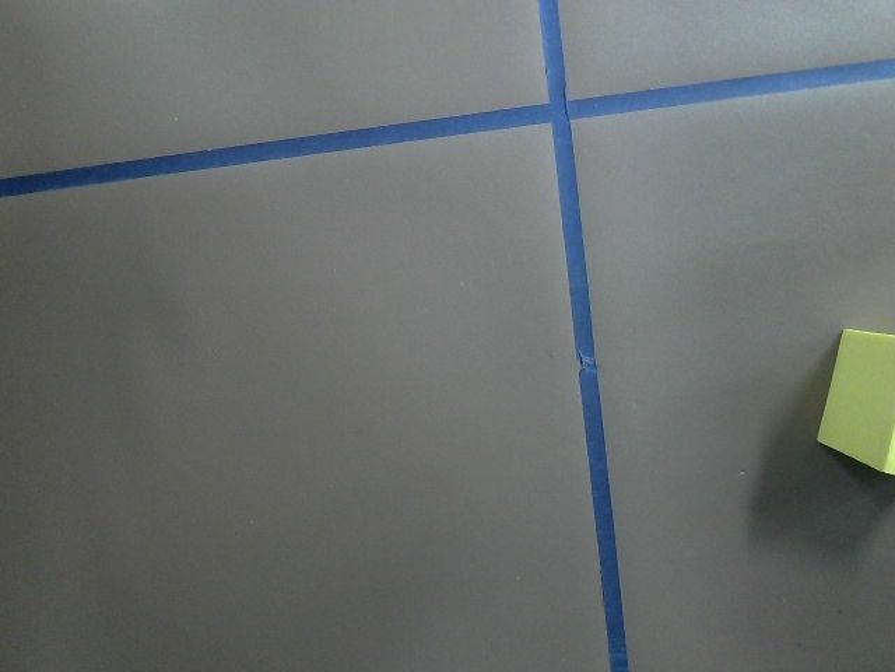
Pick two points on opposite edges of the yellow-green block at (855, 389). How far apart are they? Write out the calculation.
True span ≈ 6.8 cm
Opposite edges: (855, 329), (855, 459)
Span in the image = 459 - 329 = 130 px
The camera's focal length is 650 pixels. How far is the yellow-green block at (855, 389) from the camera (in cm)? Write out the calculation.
Depth = focal length × true span / span in the image = 650 × 6.8 / 130 = 34.0 cm
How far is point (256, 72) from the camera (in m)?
0.348
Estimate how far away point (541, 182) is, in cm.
34.7
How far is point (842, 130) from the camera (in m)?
0.339
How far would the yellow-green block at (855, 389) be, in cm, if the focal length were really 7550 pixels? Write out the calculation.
Depth = focal length × true span / span in the image = 7550 × 6.8 / 130 = 394.9 cm
